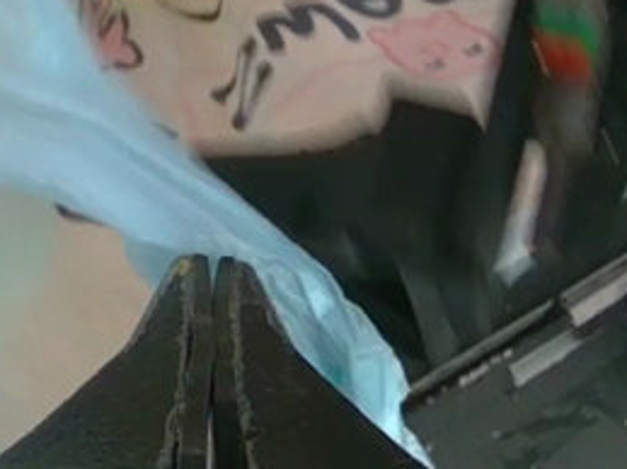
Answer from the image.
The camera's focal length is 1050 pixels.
the surface at <163, 344> z-depth: 10.8 centimeters
the surface at <625, 438> vs the surface at <395, 187> nearer camera: the surface at <395, 187>
depth of the surface at <211, 274>: 13.8 centimeters
